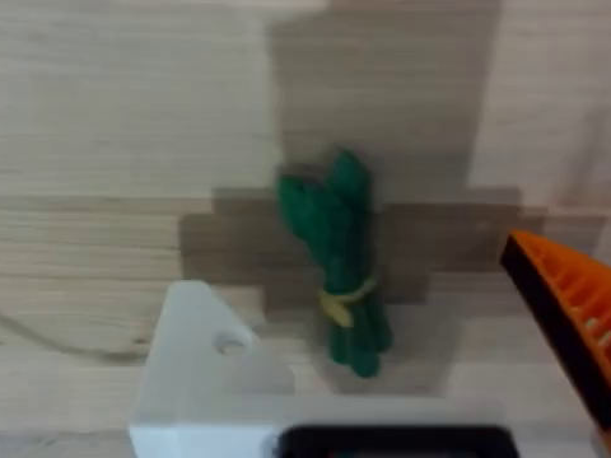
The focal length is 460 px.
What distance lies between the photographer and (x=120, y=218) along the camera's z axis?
0.19 metres

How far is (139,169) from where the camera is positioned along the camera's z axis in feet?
0.58

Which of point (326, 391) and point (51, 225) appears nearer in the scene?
point (51, 225)

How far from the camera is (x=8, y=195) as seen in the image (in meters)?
0.18

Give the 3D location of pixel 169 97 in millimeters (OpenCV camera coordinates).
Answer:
(-49, -47, 165)

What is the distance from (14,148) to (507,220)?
198 mm

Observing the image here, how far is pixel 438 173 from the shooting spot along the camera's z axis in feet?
0.61

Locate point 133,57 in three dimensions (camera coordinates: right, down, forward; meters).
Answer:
(-0.060, -0.059, 0.158)

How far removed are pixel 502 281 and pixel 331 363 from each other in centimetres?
9.0

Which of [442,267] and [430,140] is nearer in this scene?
[430,140]

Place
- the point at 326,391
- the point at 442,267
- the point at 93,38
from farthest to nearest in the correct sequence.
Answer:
the point at 326,391 > the point at 442,267 > the point at 93,38

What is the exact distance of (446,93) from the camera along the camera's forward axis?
17.1cm

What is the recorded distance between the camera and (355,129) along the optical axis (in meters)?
0.17

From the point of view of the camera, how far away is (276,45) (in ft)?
0.52

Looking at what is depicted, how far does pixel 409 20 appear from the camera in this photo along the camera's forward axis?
0.16m

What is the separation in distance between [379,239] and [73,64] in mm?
134

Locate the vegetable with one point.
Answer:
(334, 260)
